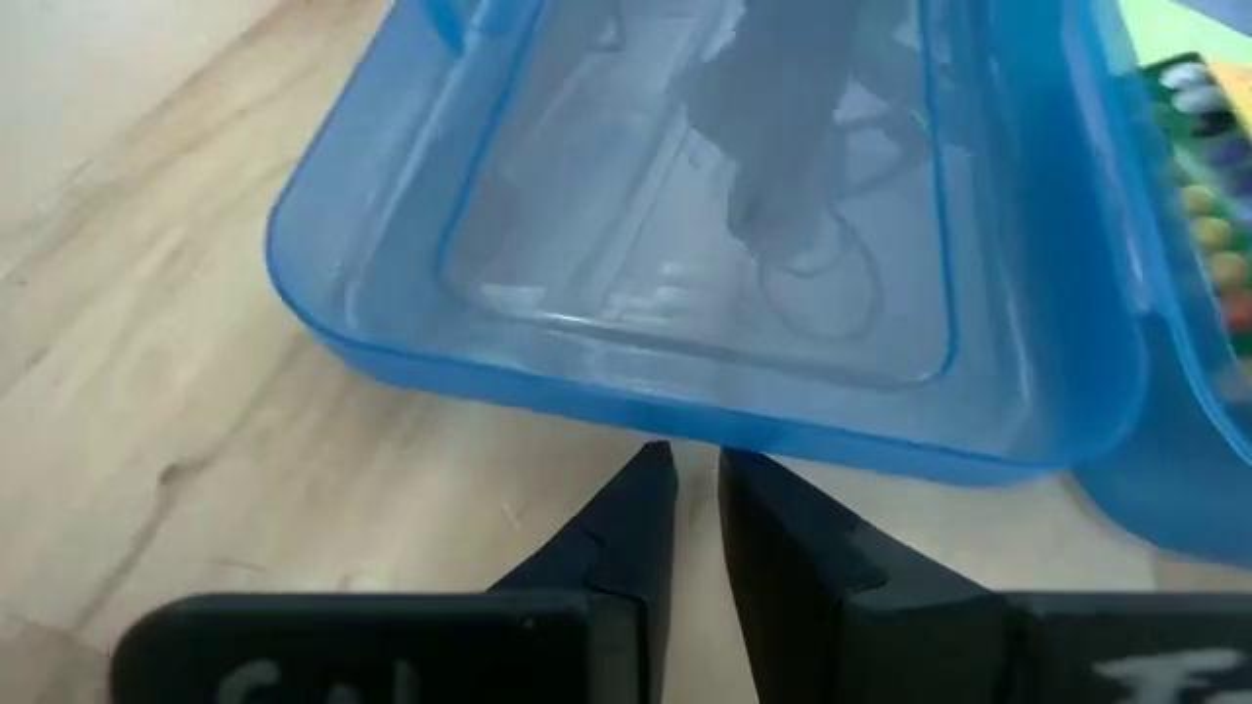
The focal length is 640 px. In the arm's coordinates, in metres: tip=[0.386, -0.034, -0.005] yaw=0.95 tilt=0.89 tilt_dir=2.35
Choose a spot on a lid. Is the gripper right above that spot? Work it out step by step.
Lid: pixel (724, 221)
Spot straight below the gripper: (691, 467)
Offset right in the picture ≈ 0.008 m
Offset up in the picture ≈ 0.055 m
Picture right, in the arm's axes = (cos(yaw), sin(yaw)) = (cos(0.95), sin(0.95)) = (0.582, 0.813)
Picture up, in the arm's axes = (-sin(yaw), cos(yaw)) = (-0.813, 0.582)
Move = offset right × picture right + offset up × picture up = 0.008 × (0.582, 0.813) + 0.055 × (-0.813, 0.582) = (-0.040, 0.039) m
New position = tip + move = (0.386, -0.034) + (-0.040, 0.039) = (0.346, 0.005) m
Length of the move = √((-0.040)² + 0.039²) = 0.056 m
Lined up (within 0.02 m)? 0.056 ≥ 0.02, so no
